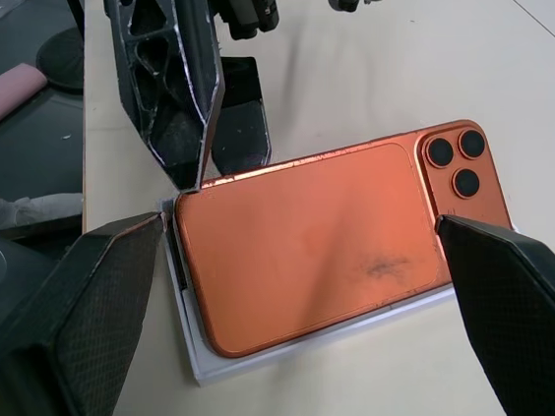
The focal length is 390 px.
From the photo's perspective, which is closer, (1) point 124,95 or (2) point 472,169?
(1) point 124,95

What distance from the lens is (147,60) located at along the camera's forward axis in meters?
0.089

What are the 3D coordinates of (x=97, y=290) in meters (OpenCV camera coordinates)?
(-0.030, 0.014, 0.064)

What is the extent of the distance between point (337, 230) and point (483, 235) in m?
0.084

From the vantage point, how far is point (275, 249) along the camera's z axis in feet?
0.510

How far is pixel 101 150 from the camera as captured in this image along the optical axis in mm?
232

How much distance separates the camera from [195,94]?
8.7 centimetres

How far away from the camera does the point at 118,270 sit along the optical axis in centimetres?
7.3

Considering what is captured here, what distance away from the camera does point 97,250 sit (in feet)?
0.225

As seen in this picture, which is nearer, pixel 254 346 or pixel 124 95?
pixel 124 95

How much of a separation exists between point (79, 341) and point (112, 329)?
0.012 meters

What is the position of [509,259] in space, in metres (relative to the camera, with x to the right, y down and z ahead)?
(0.043, 0.009, 0.072)

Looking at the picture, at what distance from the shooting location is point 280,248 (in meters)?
0.156

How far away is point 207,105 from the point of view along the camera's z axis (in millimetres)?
87

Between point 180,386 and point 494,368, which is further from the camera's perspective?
point 180,386

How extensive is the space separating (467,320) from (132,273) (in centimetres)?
7.4

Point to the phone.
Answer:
(307, 244)
